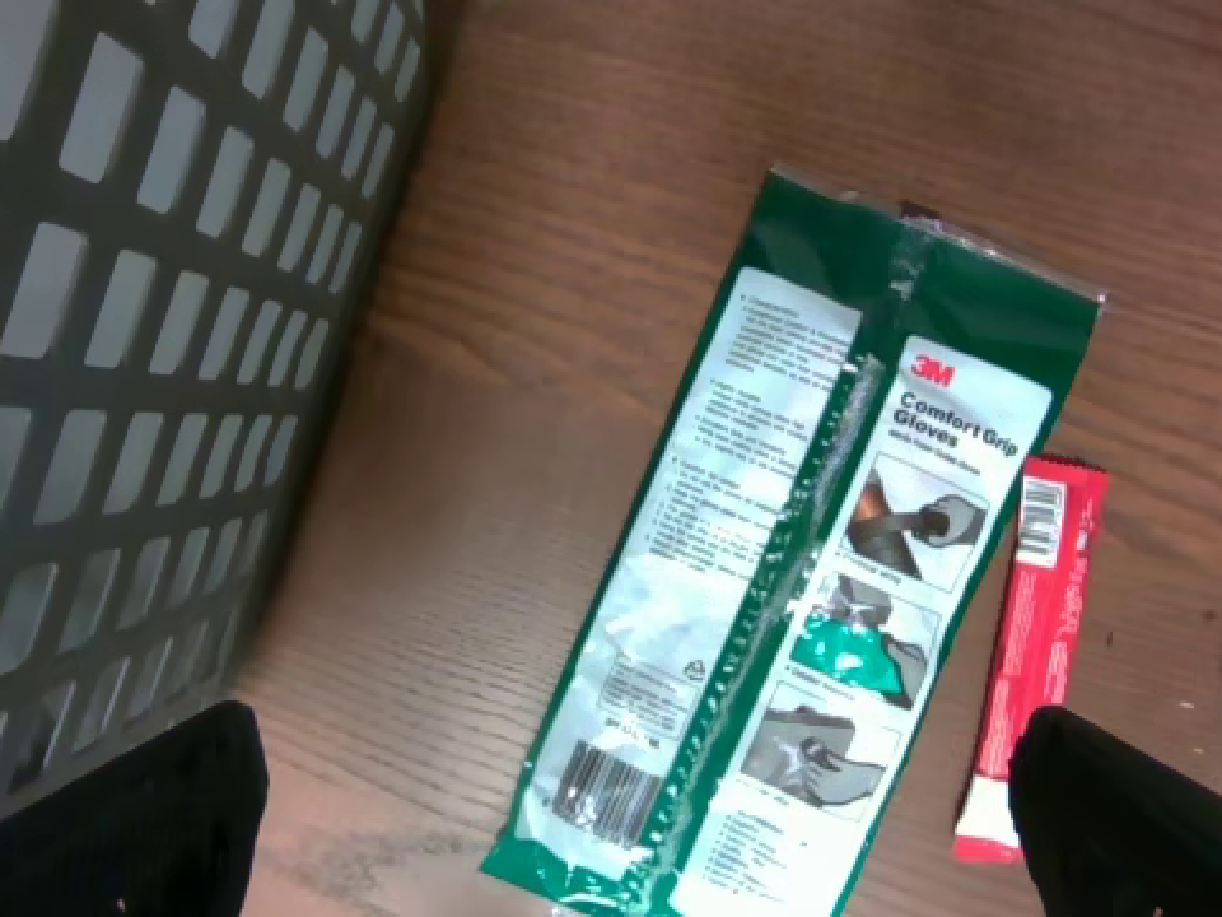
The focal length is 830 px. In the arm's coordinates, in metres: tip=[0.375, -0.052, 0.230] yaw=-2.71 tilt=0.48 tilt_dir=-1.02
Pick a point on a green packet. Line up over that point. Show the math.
Green packet: pixel (892, 342)
Going straight down, the gripper lands at: (663, 559)
Gap right in the picture ≈ 0.087 m
Gap up in the picture ≈ 0.084 m
Picture right, in the arm's axes = (cos(yaw), sin(yaw)) = (cos(-2.71), sin(-2.71)) = (-0.908, -0.418)
Picture up, in the arm's axes = (-sin(yaw), cos(yaw)) = (0.418, -0.908)
Move = gap right × picture right + gap up × picture up = 0.087 × (-0.908, -0.418) + 0.084 × (0.418, -0.908) = (-0.044, -0.113) m
Target = tip + move = (0.375, -0.052) + (-0.044, -0.113) = (0.331, -0.165) m
Length of the move = √((-0.044)² + (-0.113)²) = 0.121 m
Lined up before moving (within 0.02 m)? 0.121 ≥ 0.02, so no
